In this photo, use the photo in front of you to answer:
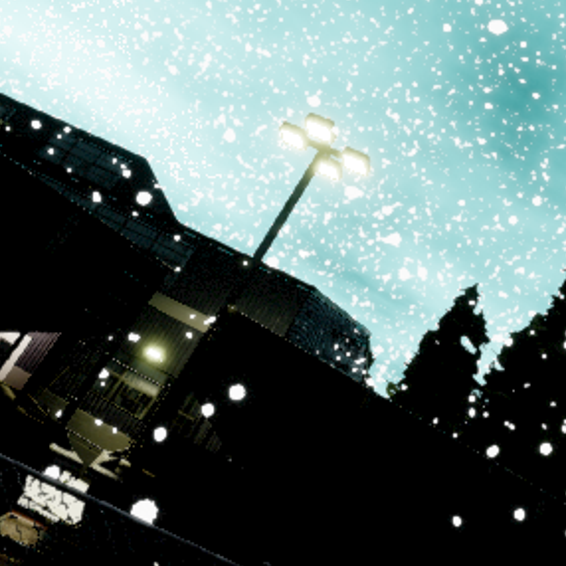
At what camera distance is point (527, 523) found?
10.3 m

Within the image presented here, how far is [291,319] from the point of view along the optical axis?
755 inches

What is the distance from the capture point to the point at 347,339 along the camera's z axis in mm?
27272

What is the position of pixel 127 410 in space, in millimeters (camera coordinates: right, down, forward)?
(-4350, 3618, 19220)

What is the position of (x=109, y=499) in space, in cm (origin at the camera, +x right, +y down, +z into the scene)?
(-237, 302, 950)

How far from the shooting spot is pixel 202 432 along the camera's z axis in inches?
726

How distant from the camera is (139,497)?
9.44m

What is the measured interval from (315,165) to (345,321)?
11136 mm

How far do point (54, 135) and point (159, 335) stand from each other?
12170 mm

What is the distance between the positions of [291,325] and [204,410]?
11238 millimetres

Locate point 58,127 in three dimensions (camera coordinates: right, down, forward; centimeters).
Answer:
(-911, -649, 2719)

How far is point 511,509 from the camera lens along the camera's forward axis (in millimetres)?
10328

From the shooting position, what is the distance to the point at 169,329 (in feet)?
64.8

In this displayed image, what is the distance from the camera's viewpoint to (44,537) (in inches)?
431

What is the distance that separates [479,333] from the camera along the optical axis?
19.5 metres
